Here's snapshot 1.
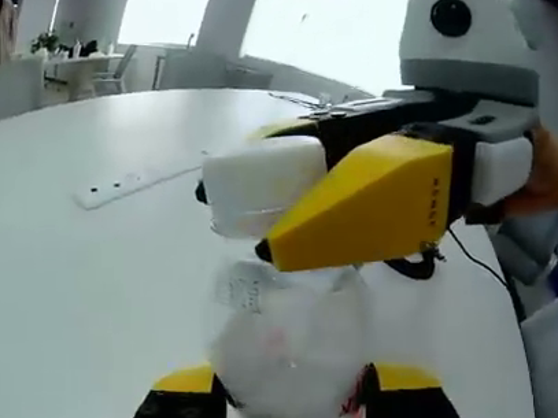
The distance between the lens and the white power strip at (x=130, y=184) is 36.1 cm.
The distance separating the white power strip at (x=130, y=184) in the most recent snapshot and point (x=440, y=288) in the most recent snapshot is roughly 44.7 cm.
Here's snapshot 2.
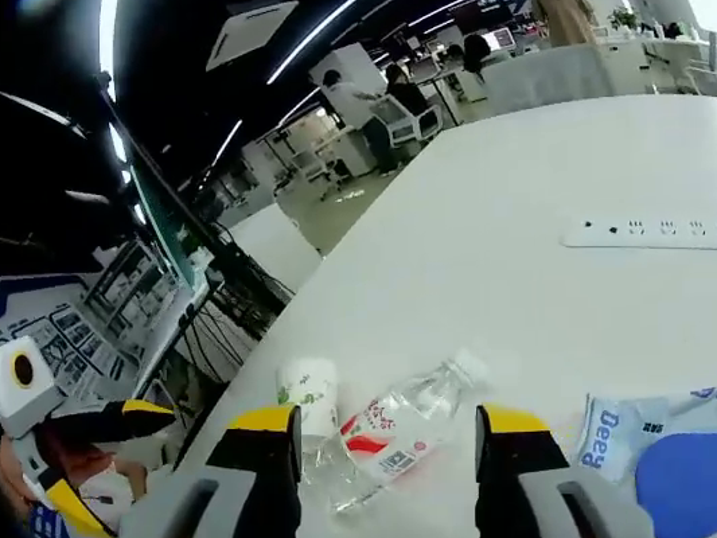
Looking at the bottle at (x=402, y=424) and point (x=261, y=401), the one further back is point (x=261, y=401).
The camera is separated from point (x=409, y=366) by 26.7 cm.
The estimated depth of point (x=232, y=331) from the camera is 164.2 cm.
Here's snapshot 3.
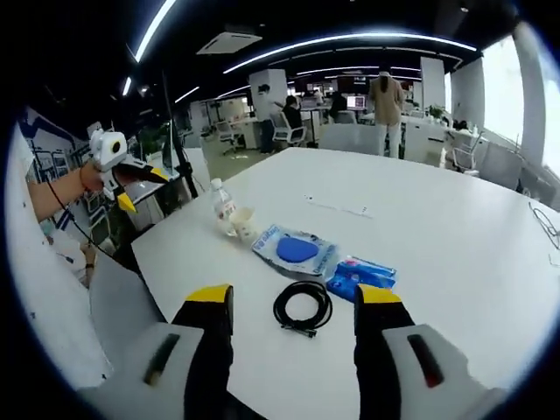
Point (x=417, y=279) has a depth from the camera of 31.8 cm.
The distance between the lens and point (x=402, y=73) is 368.1 cm.
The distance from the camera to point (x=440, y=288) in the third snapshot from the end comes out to 33.6 cm.
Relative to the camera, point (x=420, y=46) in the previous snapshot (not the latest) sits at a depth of 241.0 cm.
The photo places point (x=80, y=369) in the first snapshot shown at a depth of 14.1 cm.
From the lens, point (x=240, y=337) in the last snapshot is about 27.6 cm away.
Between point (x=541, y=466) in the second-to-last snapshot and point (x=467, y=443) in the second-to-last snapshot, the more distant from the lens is point (x=467, y=443) in the second-to-last snapshot.
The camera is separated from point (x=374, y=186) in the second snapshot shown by 357.6 cm.
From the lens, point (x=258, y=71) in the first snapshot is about 242.2 cm away.
